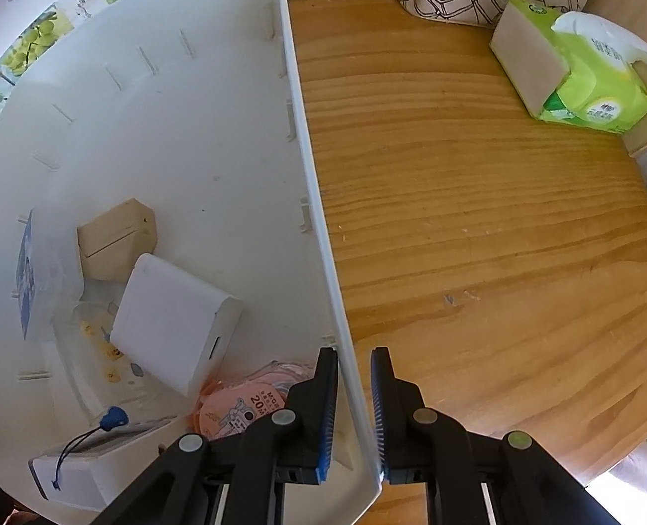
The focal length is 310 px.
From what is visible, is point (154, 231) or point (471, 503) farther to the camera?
point (154, 231)

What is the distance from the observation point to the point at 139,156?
0.542 ft

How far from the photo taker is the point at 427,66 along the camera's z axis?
0.22 m

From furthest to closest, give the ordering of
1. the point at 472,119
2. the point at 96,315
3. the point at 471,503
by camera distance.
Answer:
1. the point at 472,119
2. the point at 96,315
3. the point at 471,503

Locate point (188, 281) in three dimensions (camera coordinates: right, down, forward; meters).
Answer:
(-0.061, 0.008, 0.129)

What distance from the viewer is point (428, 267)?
182 millimetres

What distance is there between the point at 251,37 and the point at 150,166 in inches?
4.82

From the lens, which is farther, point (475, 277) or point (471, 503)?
point (475, 277)

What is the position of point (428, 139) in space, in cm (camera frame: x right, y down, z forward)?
(7.4, -9.0, 20.1)

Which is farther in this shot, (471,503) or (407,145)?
(407,145)

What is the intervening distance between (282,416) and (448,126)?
0.22 m

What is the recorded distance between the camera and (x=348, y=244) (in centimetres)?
18.6

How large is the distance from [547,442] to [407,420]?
19.0 centimetres

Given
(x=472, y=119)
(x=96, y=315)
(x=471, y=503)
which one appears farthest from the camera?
(x=472, y=119)

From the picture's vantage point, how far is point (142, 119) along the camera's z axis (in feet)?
0.56

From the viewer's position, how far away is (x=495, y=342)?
0.564ft

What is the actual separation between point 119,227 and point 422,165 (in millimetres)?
195

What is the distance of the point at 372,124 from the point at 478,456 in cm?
20.7

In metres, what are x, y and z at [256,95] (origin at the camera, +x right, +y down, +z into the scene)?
(-0.045, -0.106, 0.172)

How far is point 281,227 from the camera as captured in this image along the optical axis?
0.511ft

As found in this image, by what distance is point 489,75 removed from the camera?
0.719ft

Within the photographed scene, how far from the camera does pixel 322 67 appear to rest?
8.40 inches

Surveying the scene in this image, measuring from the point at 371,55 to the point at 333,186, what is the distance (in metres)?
0.14
